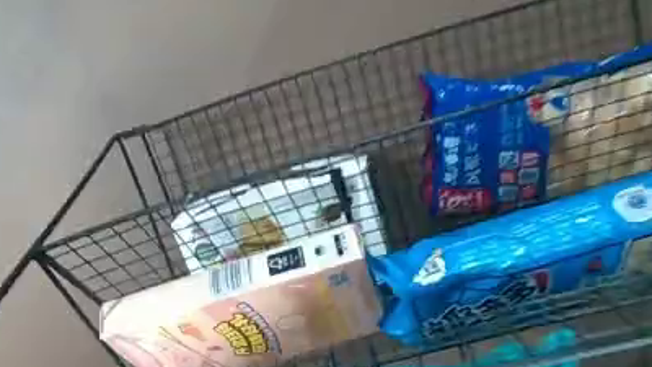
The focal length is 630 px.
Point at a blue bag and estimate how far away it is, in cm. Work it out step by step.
Location: (631, 225)
Edge pixels: (590, 190), (616, 274)
Span in pixels = √((616 - 590)² + (274 - 190)²) = 88 px
Actual span ≈ 4.6 cm
Distance from the camera = focal length × actual span / span in pixels = 630 × 4.6 / 88 = 32.9 cm
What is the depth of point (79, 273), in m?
0.558
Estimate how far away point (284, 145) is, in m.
0.512
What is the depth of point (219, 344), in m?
0.372
